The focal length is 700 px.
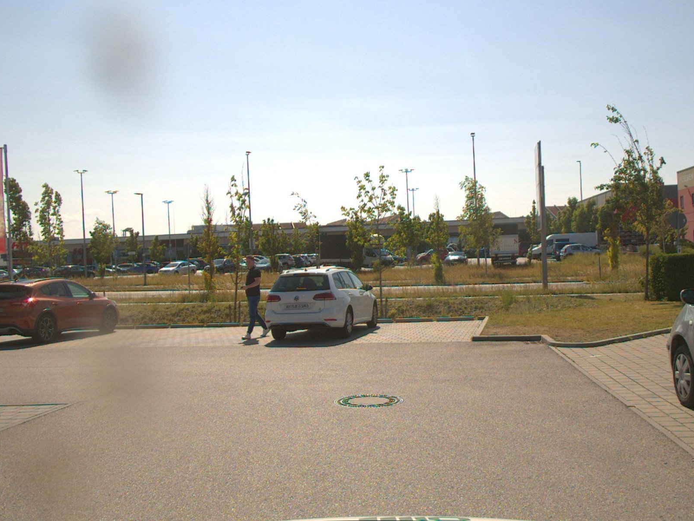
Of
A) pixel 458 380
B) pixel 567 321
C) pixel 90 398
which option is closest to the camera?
pixel 90 398

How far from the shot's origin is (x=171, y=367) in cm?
1096

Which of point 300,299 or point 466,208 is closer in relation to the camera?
point 300,299

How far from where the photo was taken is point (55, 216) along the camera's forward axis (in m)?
26.2

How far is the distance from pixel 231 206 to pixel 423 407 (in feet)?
59.2

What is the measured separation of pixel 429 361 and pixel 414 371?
3.72 ft

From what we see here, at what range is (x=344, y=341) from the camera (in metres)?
14.3

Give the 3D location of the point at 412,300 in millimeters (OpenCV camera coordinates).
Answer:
(2530, 1477, 27069)

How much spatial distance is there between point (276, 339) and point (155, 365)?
4.29 metres

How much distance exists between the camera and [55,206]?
1027 inches

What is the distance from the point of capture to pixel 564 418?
6651mm

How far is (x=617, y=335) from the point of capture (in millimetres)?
12424

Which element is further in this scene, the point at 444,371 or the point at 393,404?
the point at 444,371

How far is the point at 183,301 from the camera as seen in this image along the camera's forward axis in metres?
33.2

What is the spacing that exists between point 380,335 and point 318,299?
1792 mm

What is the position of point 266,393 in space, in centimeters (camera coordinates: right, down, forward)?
(-96, 151, 843)

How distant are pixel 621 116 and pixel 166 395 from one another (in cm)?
1853

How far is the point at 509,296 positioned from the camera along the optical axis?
2584 centimetres

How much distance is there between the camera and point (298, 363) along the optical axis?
1095 centimetres

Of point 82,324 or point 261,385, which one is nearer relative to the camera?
point 261,385

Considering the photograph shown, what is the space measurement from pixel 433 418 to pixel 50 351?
10.9 metres

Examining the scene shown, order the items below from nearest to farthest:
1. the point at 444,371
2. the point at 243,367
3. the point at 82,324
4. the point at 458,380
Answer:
the point at 458,380
the point at 444,371
the point at 243,367
the point at 82,324

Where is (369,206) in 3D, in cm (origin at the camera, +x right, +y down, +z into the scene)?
(76, -169, 2292)
